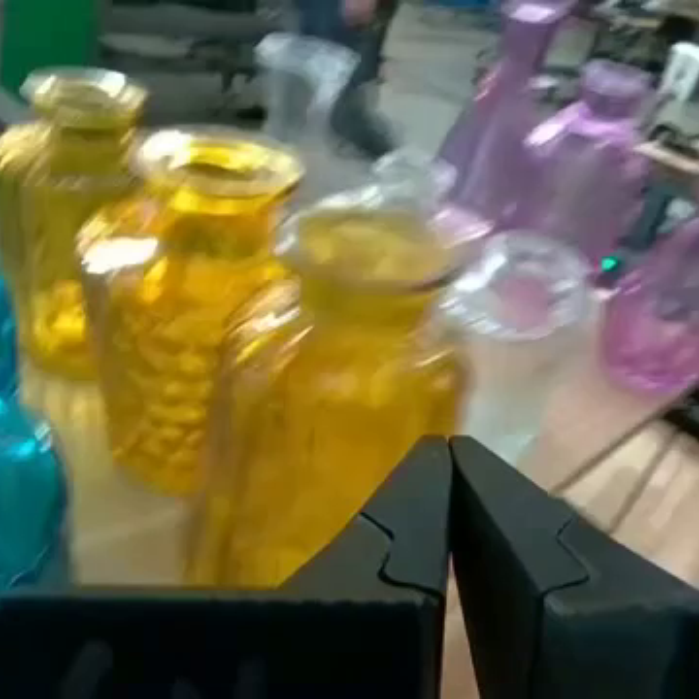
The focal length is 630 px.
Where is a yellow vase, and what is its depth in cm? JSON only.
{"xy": [63, 173], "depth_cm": 18.5}
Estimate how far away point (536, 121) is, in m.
0.327
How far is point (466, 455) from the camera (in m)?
0.095
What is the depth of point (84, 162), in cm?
18.7
